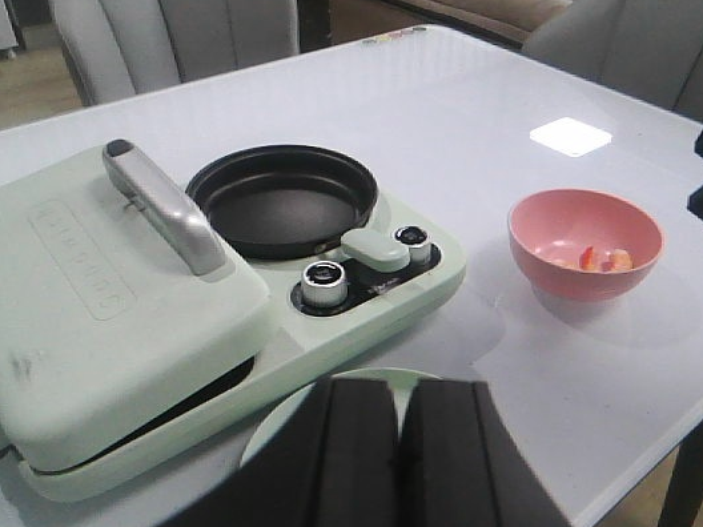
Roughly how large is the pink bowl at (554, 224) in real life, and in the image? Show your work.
Real span: about 14.0 cm
Edge pixels: (510, 244), (662, 244)
Span in pixels = 662 - 510 = 152 px
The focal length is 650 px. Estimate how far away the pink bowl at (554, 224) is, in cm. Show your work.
Depth = focal length * real span / span in pixels = 650 * 14.0 / 152 = 59.9 cm
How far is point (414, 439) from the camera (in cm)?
9.3
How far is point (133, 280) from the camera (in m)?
0.421
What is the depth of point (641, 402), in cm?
50.5
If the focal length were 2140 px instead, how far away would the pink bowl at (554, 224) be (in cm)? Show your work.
Depth = focal length * real span / span in pixels = 2140 * 14.0 / 152 = 197.1 cm
